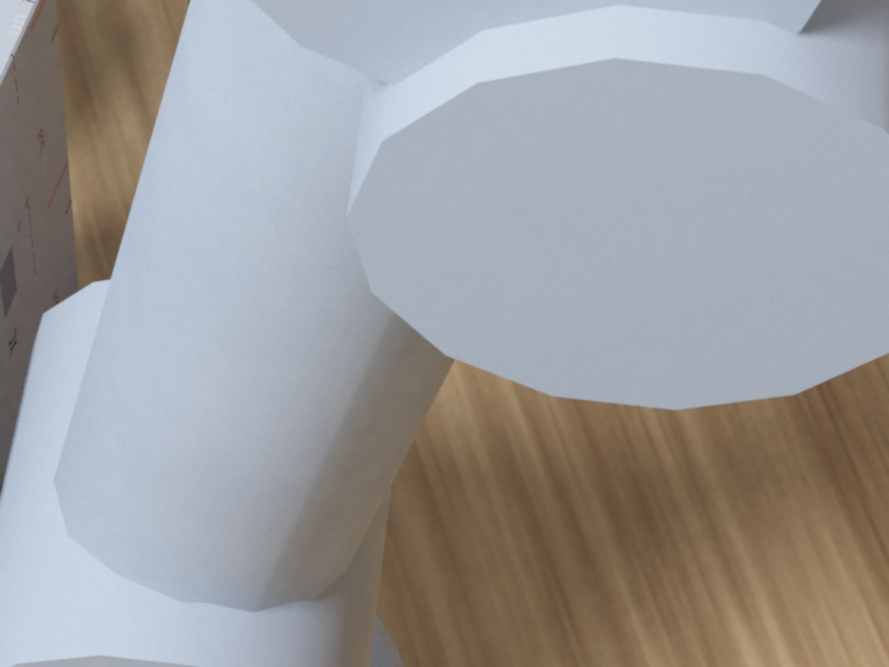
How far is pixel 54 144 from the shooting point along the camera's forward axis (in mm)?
799

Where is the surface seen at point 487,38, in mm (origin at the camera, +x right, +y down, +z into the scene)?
(7, -48, 436)

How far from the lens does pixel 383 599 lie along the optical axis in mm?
881

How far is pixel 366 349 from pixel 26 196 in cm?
25.2

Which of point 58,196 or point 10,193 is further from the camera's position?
point 58,196

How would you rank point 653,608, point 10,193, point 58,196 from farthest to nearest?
point 653,608 → point 58,196 → point 10,193

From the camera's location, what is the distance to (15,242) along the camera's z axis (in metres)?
0.783

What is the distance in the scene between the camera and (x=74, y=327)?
0.717m

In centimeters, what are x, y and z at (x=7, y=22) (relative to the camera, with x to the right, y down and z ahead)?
(-12.0, -8.5, 73.3)

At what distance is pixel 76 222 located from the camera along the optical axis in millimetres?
953

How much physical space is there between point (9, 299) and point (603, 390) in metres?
0.329

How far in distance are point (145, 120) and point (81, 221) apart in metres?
0.051

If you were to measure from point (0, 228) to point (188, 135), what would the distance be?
0.802 feet

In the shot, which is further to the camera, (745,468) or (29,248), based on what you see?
(745,468)

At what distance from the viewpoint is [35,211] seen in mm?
797

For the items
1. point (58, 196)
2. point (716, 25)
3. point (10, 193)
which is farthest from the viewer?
point (58, 196)

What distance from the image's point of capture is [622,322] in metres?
0.486

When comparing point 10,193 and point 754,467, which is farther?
point 754,467

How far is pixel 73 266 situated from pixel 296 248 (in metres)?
0.350

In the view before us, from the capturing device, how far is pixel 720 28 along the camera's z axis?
0.427m

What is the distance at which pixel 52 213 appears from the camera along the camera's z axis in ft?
2.685

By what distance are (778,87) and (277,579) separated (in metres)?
0.265

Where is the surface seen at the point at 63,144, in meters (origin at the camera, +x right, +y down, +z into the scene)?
(-0.116, -0.057, 0.810)
